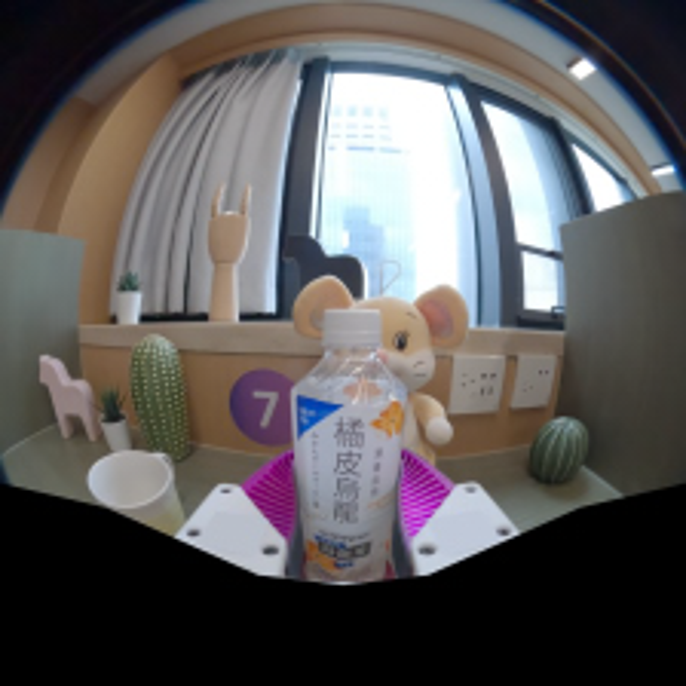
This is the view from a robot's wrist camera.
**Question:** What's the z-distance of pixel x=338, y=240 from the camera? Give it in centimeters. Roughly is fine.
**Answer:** Roughly 95 cm.

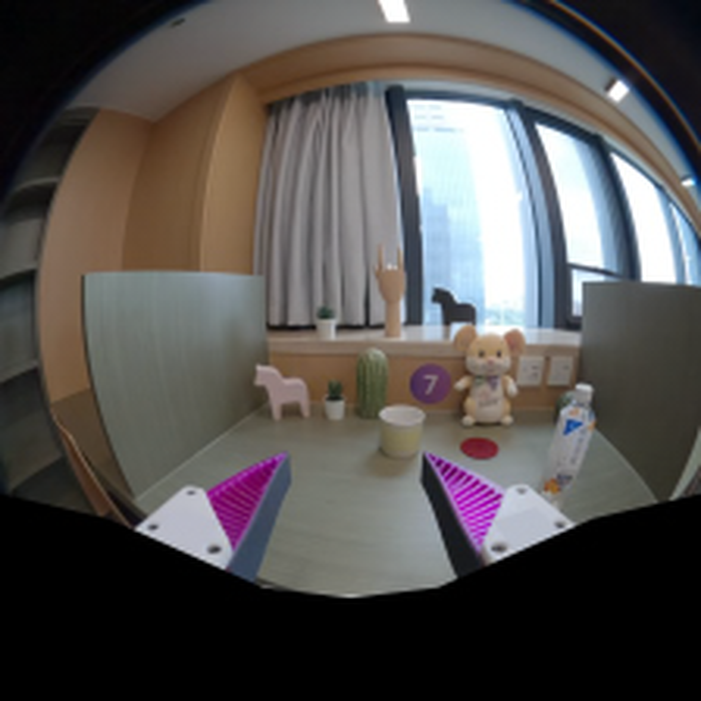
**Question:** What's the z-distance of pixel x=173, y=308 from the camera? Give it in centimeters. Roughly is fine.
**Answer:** Roughly 46 cm.

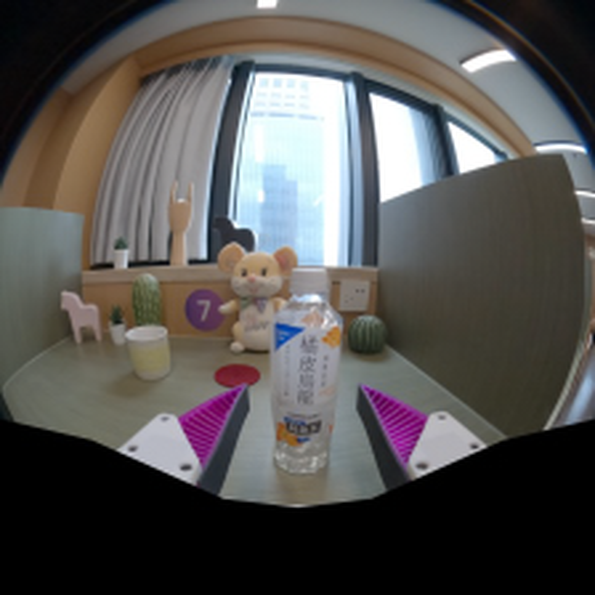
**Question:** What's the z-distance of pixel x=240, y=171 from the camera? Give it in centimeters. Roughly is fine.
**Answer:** Roughly 111 cm.

